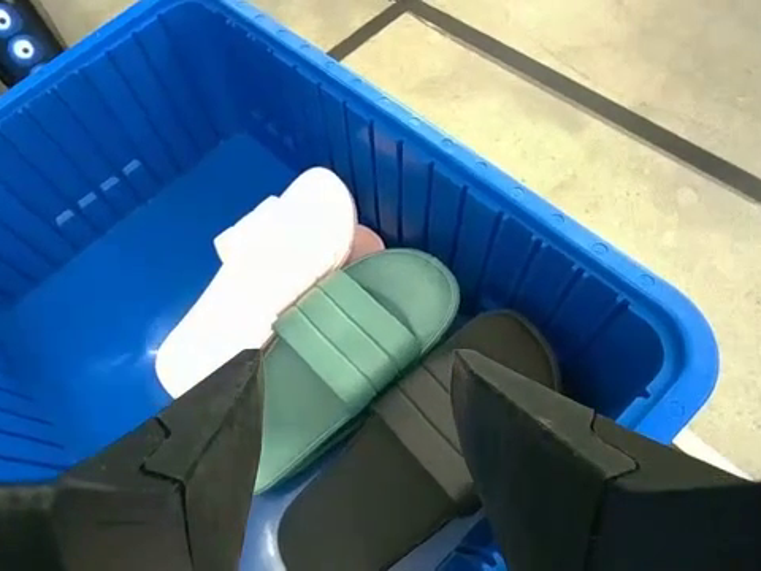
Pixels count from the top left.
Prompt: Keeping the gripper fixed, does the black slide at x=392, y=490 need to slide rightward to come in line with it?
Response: No

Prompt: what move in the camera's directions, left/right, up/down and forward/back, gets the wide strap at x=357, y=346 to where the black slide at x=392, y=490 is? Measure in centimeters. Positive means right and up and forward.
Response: [2.4, -10.1, -1.8]

